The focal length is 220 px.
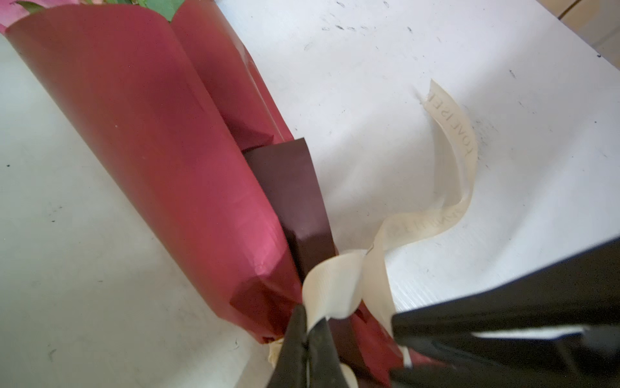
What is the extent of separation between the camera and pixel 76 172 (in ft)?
0.536

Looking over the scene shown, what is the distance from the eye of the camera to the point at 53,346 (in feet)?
0.435

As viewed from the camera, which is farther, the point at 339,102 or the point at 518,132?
the point at 518,132

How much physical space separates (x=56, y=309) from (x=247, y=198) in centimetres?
15.3

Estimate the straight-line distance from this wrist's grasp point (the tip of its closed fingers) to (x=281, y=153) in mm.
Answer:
75

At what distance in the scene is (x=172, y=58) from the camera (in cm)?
9.7

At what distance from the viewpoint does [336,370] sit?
0.061m

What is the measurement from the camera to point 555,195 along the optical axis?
0.226 m

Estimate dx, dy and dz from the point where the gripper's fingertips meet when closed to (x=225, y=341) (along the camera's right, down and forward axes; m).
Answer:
(-0.056, 0.043, 0.052)

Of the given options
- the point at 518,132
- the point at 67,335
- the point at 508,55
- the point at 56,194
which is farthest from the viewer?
the point at 508,55

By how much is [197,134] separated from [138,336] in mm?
134

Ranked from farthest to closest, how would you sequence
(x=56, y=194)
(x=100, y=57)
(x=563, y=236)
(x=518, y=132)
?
1. (x=518, y=132)
2. (x=563, y=236)
3. (x=56, y=194)
4. (x=100, y=57)

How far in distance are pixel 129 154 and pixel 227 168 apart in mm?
41

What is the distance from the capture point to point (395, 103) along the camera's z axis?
0.754 ft

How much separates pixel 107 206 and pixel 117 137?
10.1 centimetres

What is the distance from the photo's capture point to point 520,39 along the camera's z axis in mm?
299

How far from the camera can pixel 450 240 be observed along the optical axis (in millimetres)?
191

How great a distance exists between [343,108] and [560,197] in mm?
244

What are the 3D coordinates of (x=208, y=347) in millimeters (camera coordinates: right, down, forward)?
(-67, 96, 144)

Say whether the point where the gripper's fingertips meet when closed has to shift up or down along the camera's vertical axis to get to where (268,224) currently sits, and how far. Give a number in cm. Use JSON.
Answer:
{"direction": "up", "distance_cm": 3.7}

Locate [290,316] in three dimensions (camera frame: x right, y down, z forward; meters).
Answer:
(-0.009, 0.058, 0.108)

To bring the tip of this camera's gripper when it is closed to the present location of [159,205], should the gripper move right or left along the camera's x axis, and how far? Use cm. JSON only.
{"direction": "left", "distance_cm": 7.0}

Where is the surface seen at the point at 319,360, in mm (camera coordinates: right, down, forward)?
(3, 46, 64)

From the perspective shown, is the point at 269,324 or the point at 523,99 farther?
the point at 523,99

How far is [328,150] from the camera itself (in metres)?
0.199

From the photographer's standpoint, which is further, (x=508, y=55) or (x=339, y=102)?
(x=508, y=55)

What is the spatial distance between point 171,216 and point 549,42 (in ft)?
1.647
